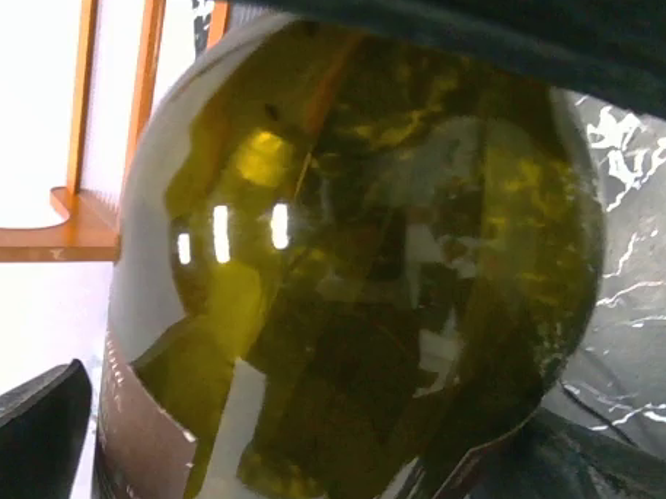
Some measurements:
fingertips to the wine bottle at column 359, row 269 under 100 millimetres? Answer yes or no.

Yes.

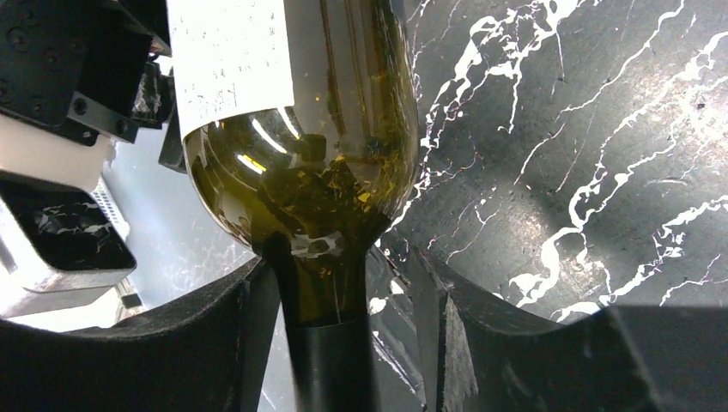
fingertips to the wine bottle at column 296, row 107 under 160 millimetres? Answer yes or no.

Yes.

